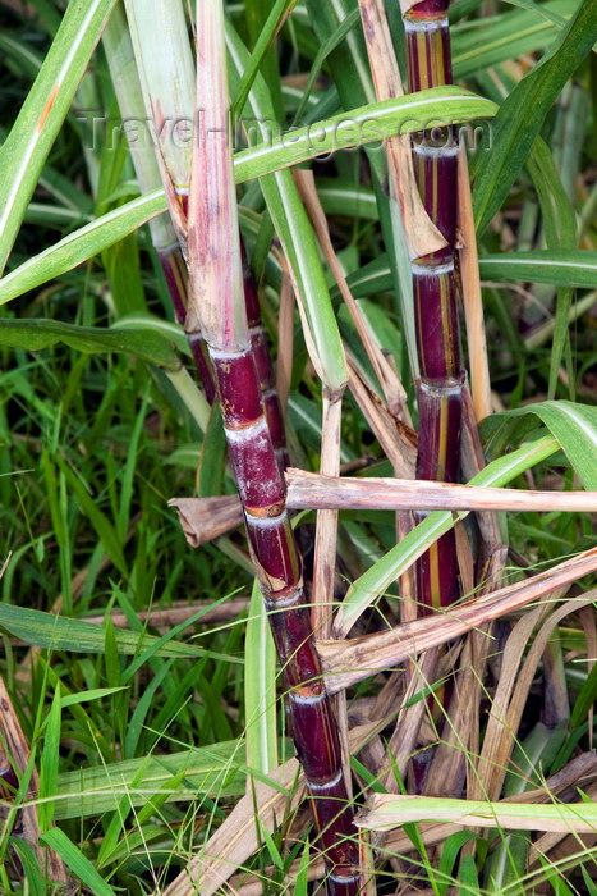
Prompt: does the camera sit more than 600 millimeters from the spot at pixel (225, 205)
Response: yes

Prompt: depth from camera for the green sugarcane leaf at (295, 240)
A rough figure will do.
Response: 1206 millimeters

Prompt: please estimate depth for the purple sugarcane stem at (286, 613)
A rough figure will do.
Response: 1169 millimeters

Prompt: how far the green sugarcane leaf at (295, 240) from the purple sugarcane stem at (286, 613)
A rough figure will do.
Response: 317 millimeters

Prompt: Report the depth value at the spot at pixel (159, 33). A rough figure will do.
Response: 1036 millimeters

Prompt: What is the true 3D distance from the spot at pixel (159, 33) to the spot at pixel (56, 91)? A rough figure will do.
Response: 101 millimeters

